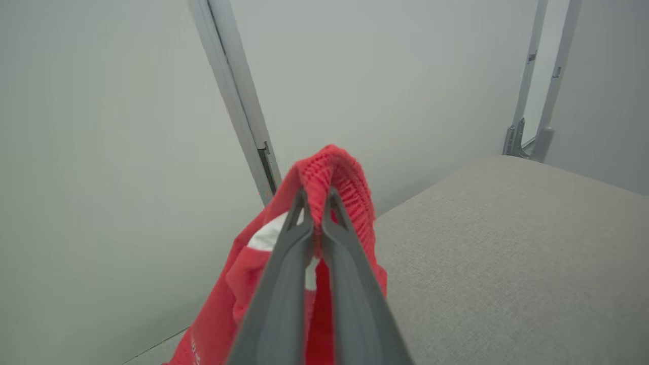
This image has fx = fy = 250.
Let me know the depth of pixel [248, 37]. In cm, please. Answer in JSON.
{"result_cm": 47.1}
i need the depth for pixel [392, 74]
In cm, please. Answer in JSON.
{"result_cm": 64.4}
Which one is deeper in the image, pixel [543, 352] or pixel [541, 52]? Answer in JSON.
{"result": "pixel [541, 52]"}
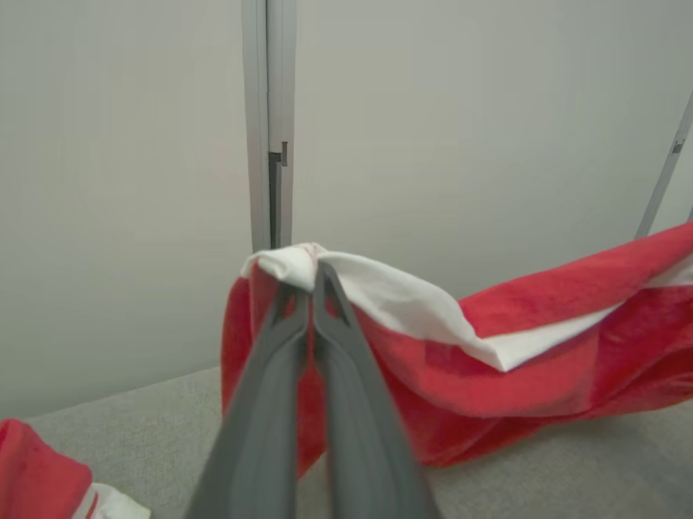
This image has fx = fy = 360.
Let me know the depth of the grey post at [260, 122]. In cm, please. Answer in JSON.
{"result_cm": 46.2}
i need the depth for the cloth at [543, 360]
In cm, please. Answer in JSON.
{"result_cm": 17.8}
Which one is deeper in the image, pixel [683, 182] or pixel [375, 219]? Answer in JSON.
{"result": "pixel [683, 182]"}
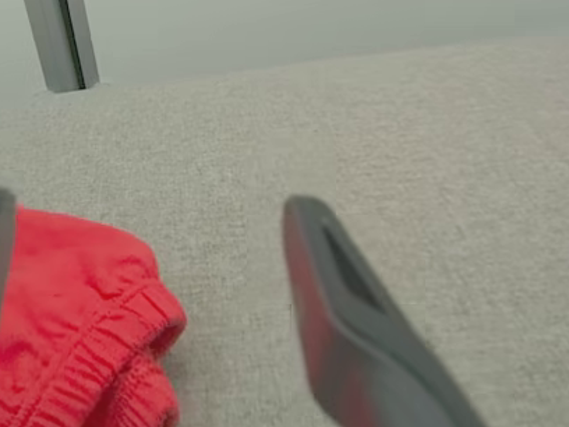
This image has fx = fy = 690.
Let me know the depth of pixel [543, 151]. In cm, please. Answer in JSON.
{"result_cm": 34.4}
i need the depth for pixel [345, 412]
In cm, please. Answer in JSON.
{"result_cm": 8.5}
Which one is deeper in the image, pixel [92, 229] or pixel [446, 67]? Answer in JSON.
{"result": "pixel [446, 67]"}
